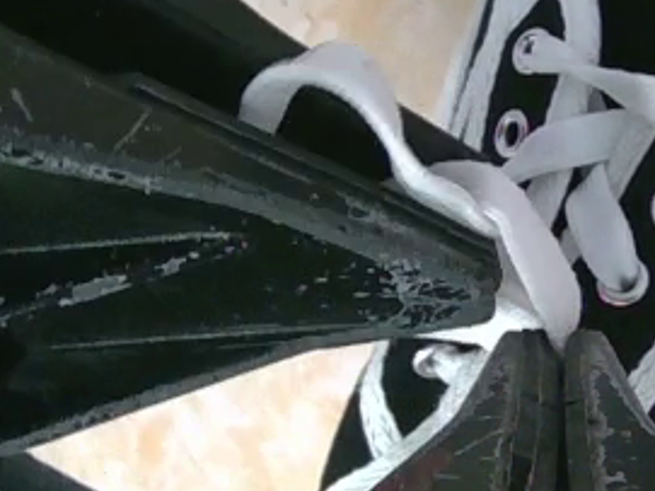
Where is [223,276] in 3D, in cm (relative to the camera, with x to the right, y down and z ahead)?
(-1.4, 0.4, 15.4)

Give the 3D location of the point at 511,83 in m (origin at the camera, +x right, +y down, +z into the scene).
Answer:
(0.033, -0.029, 0.186)

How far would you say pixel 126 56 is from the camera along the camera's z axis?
0.140 meters

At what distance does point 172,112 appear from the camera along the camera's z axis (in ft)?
0.439

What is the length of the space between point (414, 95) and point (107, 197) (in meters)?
0.136

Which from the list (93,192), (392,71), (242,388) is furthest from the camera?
(242,388)

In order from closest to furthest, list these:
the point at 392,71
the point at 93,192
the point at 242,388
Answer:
the point at 93,192
the point at 392,71
the point at 242,388

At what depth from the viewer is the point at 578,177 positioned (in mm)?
172

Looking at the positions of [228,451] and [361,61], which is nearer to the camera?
[361,61]

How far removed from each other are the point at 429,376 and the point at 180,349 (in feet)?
0.145

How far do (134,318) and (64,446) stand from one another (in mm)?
263

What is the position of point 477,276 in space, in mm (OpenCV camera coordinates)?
(21, 4, 147)

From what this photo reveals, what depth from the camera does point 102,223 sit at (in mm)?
148

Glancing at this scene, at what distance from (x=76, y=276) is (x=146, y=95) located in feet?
0.105

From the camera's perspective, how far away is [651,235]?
0.162m

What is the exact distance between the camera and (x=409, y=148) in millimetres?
147

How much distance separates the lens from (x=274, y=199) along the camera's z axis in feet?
0.451

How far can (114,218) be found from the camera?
0.483 feet

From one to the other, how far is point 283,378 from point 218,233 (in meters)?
0.176

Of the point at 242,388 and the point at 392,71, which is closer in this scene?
the point at 392,71

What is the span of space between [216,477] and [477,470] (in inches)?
10.39

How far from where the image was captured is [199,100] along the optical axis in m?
0.142

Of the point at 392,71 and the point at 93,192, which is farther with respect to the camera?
the point at 392,71
